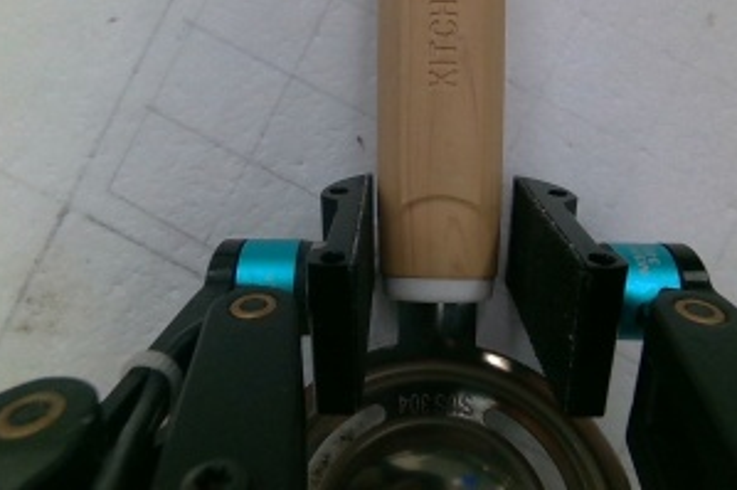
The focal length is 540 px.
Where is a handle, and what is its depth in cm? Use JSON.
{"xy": [442, 84], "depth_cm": 8.4}
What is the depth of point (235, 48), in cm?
11.2
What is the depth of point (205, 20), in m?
0.113
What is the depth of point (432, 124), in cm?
8.3
